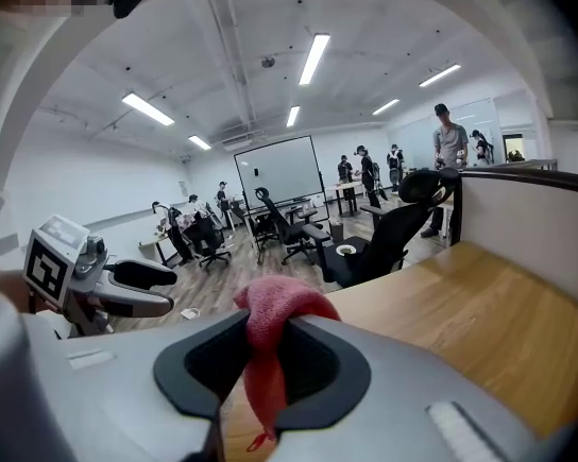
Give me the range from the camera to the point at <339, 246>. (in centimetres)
Approx. 134.8 cm
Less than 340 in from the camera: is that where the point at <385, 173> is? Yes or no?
Yes
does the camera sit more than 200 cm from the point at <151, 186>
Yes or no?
Yes
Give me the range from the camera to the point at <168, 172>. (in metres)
Approx. 4.083 m
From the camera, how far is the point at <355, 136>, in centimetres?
Approx. 524.0 cm
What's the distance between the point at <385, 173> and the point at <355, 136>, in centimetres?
Approx. 179.3 cm
